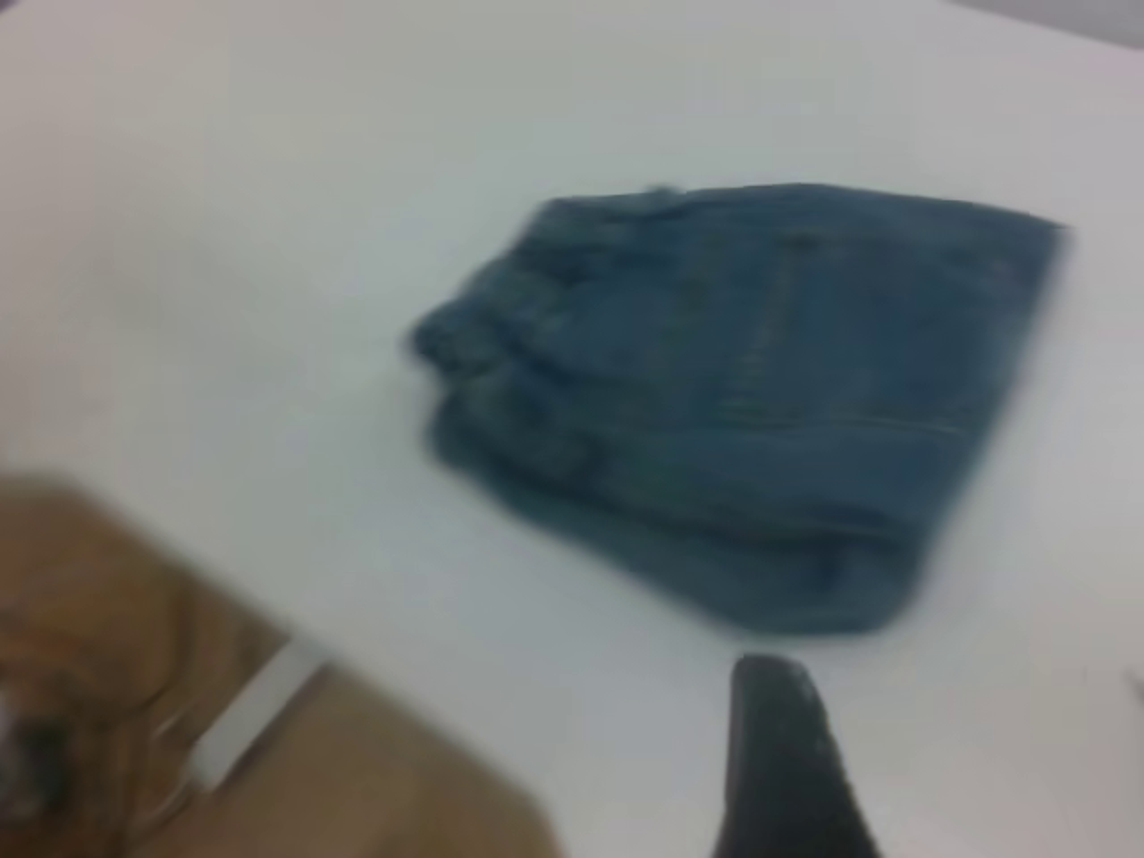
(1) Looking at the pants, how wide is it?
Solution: 25.6 centimeters
